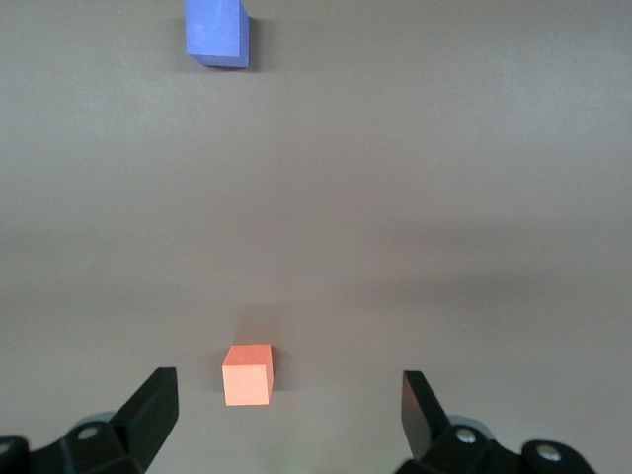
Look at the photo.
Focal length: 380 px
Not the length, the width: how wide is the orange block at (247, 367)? 3 inches
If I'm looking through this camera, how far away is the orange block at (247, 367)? 20 inches
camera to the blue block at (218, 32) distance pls 16 inches
